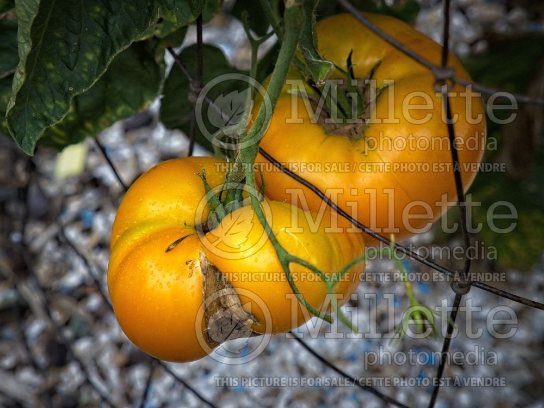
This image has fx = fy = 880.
Compare the depth of the dark green leaf at x=110, y=97 and the large heirloom tomato at x=229, y=247. Which is farther?
Answer: the dark green leaf
Planning a pinch grasp on the large heirloom tomato at x=229, y=247: how wide is it? [centimetres]
Answer: 9.7cm
Find the real distance, not the image one, between the dark green leaf at x=110, y=97 and the large heirloom tomato at x=229, y=247. [centimetres]
Answer: 12.5cm
